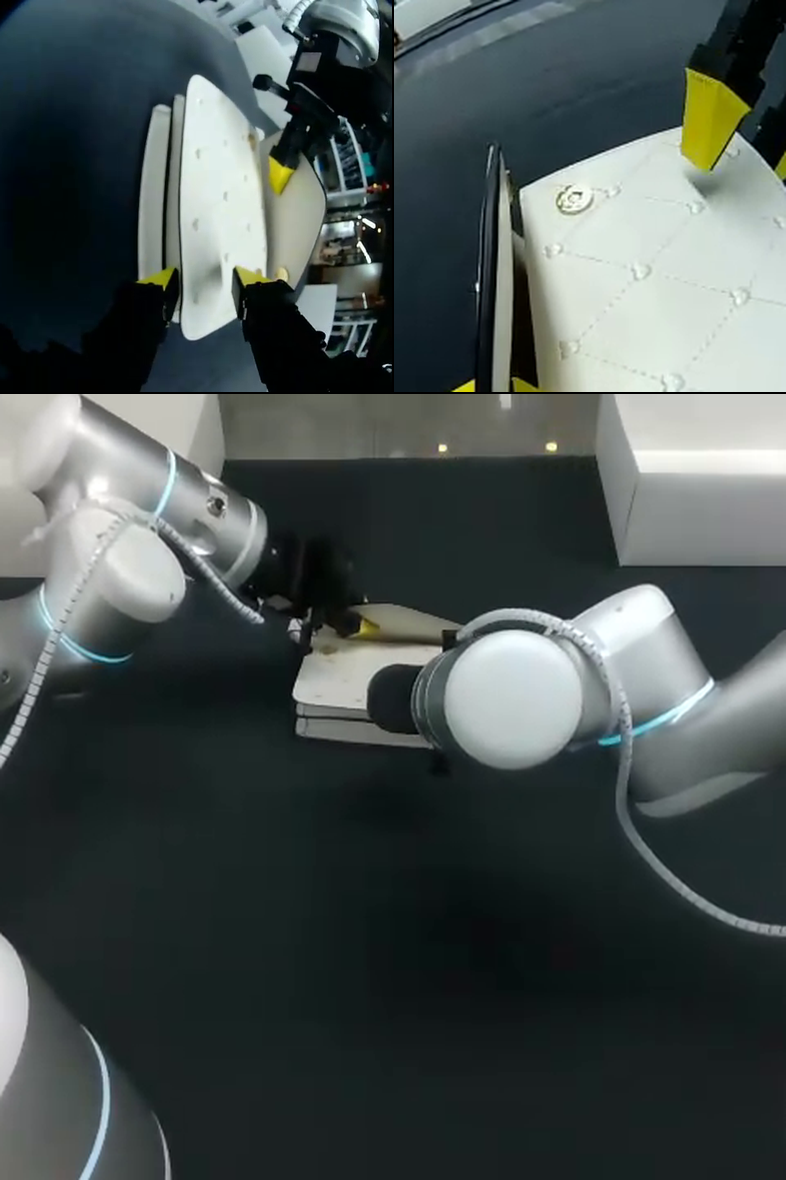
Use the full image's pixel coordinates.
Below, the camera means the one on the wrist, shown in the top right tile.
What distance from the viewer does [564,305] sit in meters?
0.144

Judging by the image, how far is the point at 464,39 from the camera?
0.777 metres

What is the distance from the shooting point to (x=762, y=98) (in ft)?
1.006

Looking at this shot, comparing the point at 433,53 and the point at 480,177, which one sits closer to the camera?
the point at 480,177

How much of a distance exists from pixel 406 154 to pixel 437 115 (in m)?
0.089

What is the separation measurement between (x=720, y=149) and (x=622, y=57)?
31.4 centimetres

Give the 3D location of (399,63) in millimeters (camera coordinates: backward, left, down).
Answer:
(-946, 566, -451)

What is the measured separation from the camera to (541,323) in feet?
0.457

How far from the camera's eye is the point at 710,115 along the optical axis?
0.151 metres

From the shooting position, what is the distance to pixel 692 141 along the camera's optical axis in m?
0.167

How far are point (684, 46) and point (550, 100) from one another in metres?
0.195

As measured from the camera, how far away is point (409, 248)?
0.267 m

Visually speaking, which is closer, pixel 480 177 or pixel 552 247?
pixel 552 247

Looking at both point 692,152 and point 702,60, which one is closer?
point 702,60

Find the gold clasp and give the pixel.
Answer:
[575, 202]

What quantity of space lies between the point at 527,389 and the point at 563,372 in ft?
0.102

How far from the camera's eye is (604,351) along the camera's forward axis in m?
0.123

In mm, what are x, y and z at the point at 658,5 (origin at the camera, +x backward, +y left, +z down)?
(-586, -148, -357)
